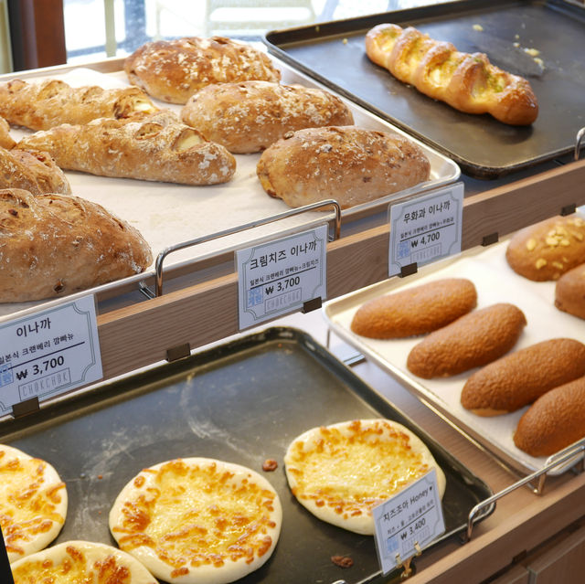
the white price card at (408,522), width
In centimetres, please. I'd put it at 5.8 centimetres.
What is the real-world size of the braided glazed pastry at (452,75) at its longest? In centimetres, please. Maybe 18.4 centimetres.
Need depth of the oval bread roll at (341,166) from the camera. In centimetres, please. That's 95.1 centimetres.
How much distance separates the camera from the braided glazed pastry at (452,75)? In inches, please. The camera is 45.2 inches from the braided glazed pastry at (452,75).
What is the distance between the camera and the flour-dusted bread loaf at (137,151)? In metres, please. It's 0.954 metres away.
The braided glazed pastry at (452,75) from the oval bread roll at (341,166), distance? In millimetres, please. Just about 252 millimetres.
